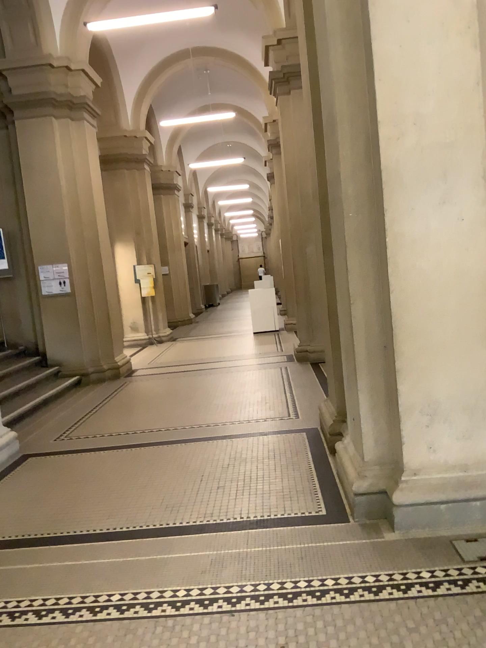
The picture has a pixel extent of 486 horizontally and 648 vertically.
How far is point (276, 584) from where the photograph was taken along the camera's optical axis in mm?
2482

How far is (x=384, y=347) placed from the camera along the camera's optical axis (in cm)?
297

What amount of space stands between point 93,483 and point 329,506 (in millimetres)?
1809

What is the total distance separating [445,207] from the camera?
2.77m

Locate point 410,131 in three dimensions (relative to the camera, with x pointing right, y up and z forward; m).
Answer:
(0.84, 0.97, 2.74)

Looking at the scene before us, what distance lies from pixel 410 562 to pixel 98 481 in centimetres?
240

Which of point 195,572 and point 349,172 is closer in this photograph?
point 195,572

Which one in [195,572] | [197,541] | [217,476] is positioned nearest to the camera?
[195,572]

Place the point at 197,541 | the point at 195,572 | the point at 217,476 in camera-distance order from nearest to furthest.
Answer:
the point at 195,572 < the point at 197,541 < the point at 217,476

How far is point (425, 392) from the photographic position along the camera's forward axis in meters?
2.87

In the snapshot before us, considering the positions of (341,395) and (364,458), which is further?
(341,395)

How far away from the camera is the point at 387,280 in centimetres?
290

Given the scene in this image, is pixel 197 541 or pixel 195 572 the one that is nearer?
pixel 195 572

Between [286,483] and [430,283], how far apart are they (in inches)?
66.0

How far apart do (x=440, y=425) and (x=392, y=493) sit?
0.45m

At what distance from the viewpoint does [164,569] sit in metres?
2.71

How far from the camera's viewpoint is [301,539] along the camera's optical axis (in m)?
2.88

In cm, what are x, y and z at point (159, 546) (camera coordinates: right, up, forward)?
(-46, -123, 295)

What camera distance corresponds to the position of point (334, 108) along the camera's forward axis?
2961mm

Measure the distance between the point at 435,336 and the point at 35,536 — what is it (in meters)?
2.57

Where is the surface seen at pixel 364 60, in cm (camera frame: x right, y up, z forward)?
(62, 135, 279)

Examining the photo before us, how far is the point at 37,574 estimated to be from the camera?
2789 mm

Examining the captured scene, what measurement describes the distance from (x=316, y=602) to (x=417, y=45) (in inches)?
105
